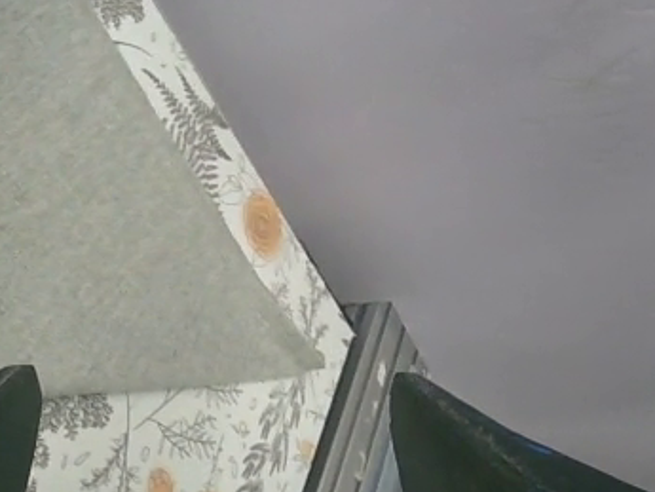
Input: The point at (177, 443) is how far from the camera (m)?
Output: 0.351
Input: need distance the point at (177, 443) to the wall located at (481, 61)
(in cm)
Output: 25.4
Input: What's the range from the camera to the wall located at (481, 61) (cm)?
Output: 41.6
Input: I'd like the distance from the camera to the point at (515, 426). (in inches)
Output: 25.3
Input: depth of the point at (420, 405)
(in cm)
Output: 12.9
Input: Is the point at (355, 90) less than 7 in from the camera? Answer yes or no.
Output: No.
